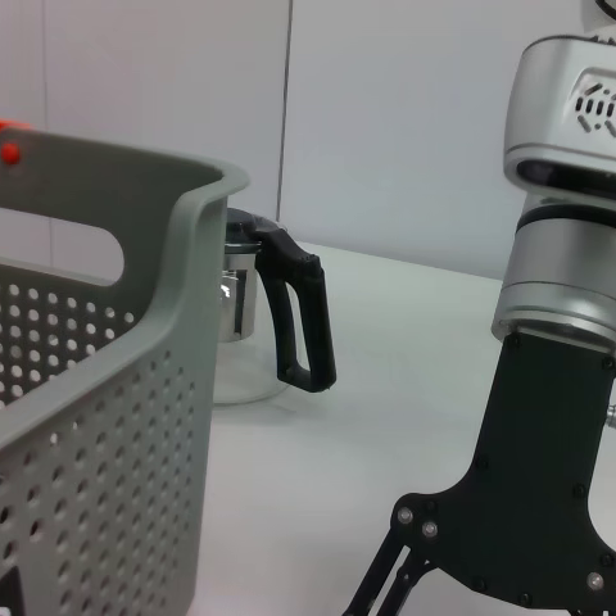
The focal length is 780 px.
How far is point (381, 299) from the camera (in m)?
0.769
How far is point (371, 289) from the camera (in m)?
0.796
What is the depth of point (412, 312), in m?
0.742
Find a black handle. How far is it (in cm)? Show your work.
Location: (282, 263)
Opposite edges: (278, 228), (316, 392)
Size in the image = √((316 - 278)² + (392 - 228)²) = 168 px
Actual size ≈ 10.9 cm
Depth = focal length · actual size / size in the image = 780 · 10.9 / 168 = 50.6 cm
